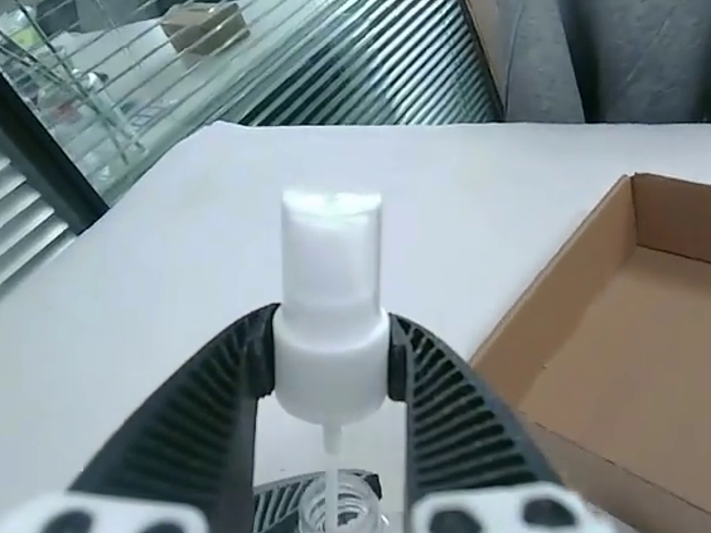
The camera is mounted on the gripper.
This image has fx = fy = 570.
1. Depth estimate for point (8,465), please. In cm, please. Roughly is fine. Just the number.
44
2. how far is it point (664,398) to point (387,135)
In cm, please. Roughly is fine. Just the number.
42
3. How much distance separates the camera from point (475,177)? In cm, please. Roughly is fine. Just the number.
50
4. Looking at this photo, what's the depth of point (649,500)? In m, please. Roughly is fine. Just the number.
0.21
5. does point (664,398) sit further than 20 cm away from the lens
yes
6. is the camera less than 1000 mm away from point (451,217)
yes
